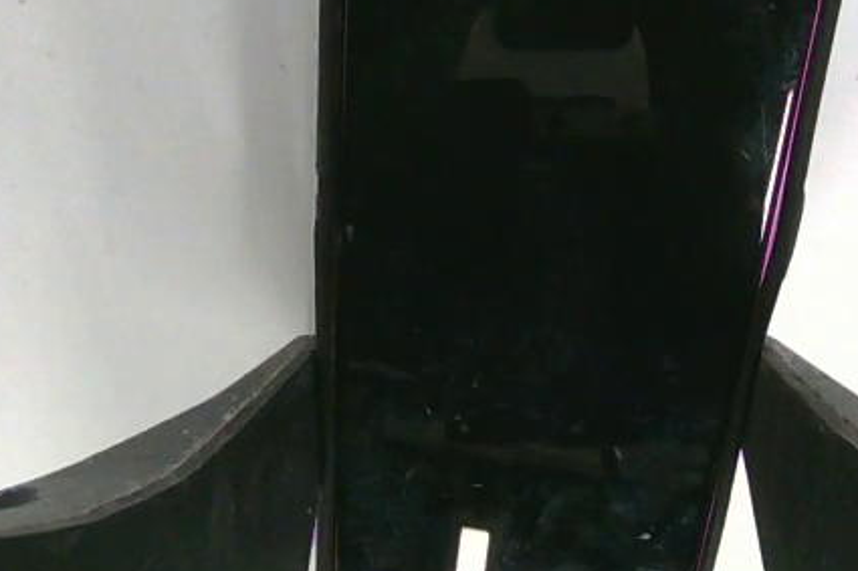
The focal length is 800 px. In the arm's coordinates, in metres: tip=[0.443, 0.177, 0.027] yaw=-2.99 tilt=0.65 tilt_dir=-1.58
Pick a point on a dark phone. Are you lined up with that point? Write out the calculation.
Dark phone: at (578, 7)
Where the gripper would land if lowered vertically: (532, 344)
Gap right in the picture ≈ 0.005 m
Gap up in the picture ≈ 0.059 m
Picture right, in the arm's axes = (cos(yaw), sin(yaw)) = (cos(-2.99), sin(-2.99)) = (-0.989, -0.151)
Picture up, in the arm's axes = (-sin(yaw), cos(yaw)) = (0.151, -0.989)
Move = gap right × picture right + gap up × picture up = 0.005 × (-0.989, -0.151) + 0.059 × (0.151, -0.989) = (0.004, -0.059) m
Target = tip + move = (0.443, 0.177) + (0.004, -0.059) = (0.447, 0.118) m
Length of the move = √(0.004² + (-0.059)²) = 0.059 m
Lined up (within 0.02 m)? 0.059 ≥ 0.02, so no
